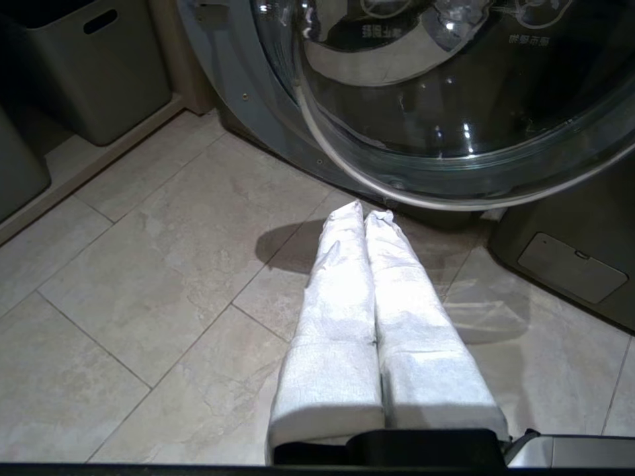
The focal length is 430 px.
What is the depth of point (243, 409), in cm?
80.6
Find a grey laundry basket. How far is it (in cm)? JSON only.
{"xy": [83, 45], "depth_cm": 92.6}
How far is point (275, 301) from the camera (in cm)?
92.9
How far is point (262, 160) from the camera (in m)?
1.169
